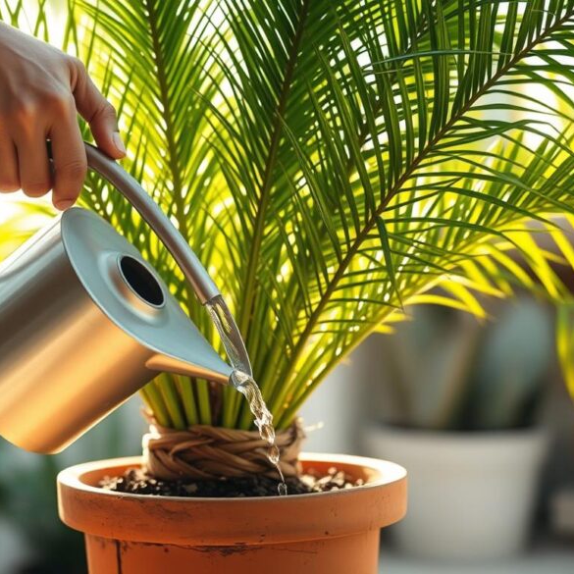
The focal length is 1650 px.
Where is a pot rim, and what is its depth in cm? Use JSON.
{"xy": [234, 510], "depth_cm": 121.7}
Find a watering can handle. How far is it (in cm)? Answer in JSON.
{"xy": [120, 185], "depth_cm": 117.1}
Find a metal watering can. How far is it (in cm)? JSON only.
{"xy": [70, 320], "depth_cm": 113.8}
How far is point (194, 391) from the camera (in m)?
1.406
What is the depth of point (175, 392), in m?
1.399
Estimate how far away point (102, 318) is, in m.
1.128
